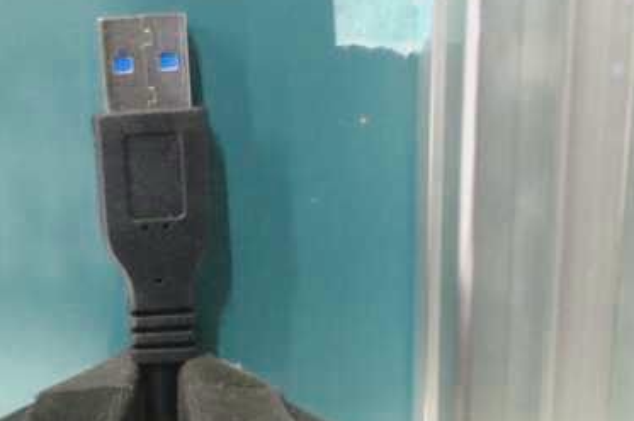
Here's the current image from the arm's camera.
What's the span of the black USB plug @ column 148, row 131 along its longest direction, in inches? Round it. 2in.
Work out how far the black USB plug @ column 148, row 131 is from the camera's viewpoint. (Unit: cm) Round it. 15cm.
